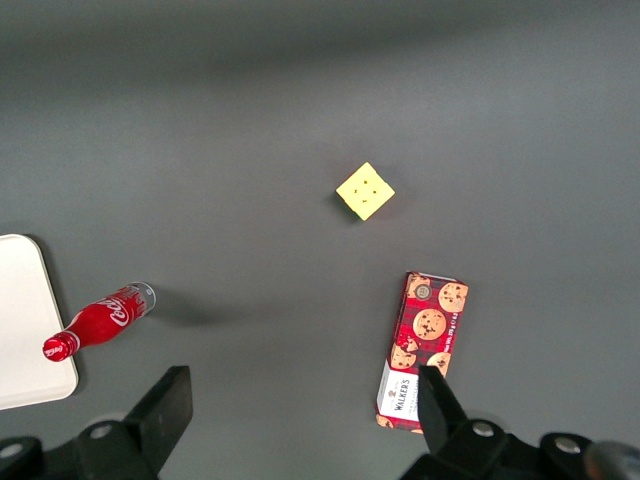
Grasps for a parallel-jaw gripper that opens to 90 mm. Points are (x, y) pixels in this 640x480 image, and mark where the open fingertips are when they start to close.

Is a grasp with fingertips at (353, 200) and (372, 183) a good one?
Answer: No

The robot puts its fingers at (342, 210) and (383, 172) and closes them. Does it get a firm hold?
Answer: Yes

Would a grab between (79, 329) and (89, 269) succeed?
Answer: No

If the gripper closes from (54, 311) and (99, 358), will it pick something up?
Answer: Yes

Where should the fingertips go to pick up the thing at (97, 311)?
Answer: [[65, 317], [92, 352]]

